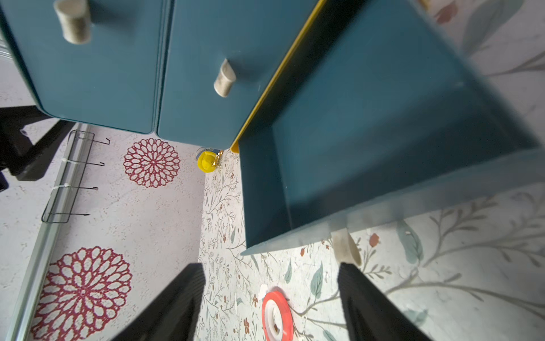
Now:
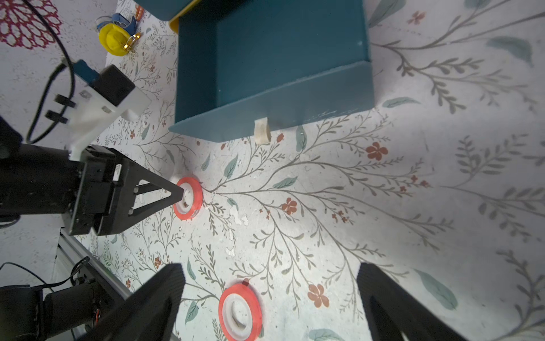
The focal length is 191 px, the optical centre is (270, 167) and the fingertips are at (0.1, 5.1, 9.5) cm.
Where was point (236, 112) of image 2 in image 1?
[308, 231]
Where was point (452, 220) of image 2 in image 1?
out of view
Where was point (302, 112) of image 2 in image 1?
[401, 210]
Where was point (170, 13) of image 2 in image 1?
[231, 141]
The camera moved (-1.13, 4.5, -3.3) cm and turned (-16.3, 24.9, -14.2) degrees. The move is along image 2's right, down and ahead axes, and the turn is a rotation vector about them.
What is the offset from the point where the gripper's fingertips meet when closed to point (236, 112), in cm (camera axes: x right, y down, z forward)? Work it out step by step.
Same point in image 1: (308, 231)
Lens distortion: small, but non-square pixels can throw off triangulation
Depth ≈ 16.5 cm
Right of the camera ≈ -2.9 cm
Down from the camera ≈ -4.4 cm
From the fingertips = (right, down, depth) - fingertips = (-2.9, -4.4, 16.5) - (0.1, 5.1, 9.5) = (-3.0, -9.5, 7.0) cm
Between the fingers? no
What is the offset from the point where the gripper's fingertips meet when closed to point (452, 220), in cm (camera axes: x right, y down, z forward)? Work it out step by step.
Same point in image 1: out of view, so can't triangulate
Depth ≈ 12.8 cm
Right of the camera ≈ 12.3 cm
Down from the camera ≈ 3.4 cm
From the fingertips = (right, down, depth) - fingertips = (12.3, 3.4, 12.8) - (0.1, 5.1, 9.5) = (12.2, -1.7, 3.3) cm
Between the fingers? no
